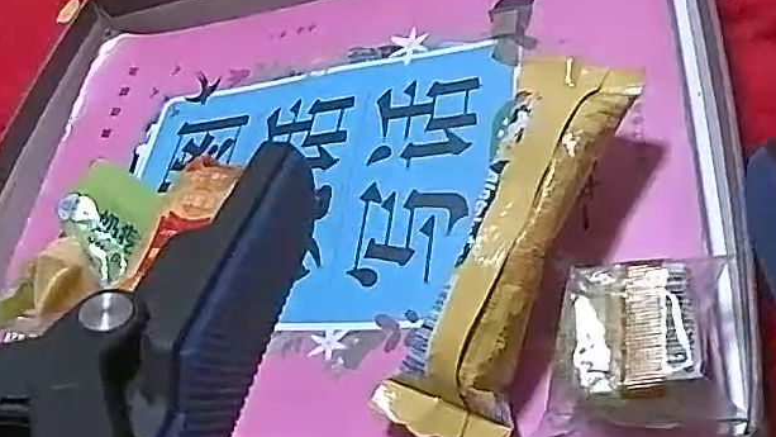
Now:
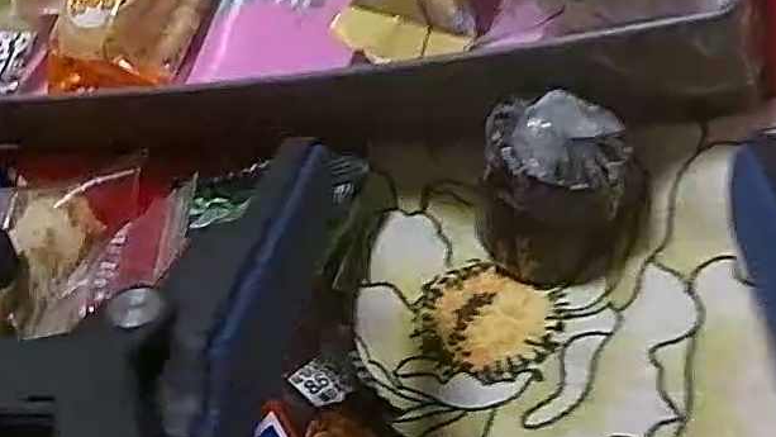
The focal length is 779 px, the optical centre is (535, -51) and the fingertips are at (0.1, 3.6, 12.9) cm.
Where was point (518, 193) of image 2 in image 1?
out of view
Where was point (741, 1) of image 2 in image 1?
[756, 413]
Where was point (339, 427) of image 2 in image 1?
out of view
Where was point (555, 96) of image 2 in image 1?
out of view
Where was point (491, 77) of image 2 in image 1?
out of view
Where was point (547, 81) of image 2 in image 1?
out of view
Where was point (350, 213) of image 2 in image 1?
out of view
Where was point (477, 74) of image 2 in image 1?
out of view
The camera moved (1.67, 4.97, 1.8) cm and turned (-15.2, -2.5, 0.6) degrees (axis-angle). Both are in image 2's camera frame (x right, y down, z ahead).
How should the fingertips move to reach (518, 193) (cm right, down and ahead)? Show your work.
Match in image 1: out of view, so can't triangulate
Depth by eye ≈ 13.5 cm
Right of the camera ≈ -0.3 cm
Down from the camera ≈ 4.4 cm
From the fingertips = (right, down, depth) - fingertips = (-0.3, 4.4, 13.5) - (0.1, 3.6, 12.9) = (-0.4, 0.8, 0.6) cm
Between the fingers? yes
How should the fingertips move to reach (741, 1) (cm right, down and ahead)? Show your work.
Match in image 1: (756, 413)
Lens distortion: too large to triangulate
Depth by eye ≈ 13.2 cm
Right of the camera = (x - centre x) × depth / focal length = (741 - 535) × 13.2 / 779 = 3.5 cm
Down from the camera = (y - centre y) × depth / focal length = (1 - (-51)) × 13.2 / 779 = 0.9 cm
From the fingertips = (right, down, depth) - fingertips = (3.5, 0.9, 13.2) - (0.1, 3.6, 12.9) = (3.4, -2.7, 0.3) cm
Between the fingers? no
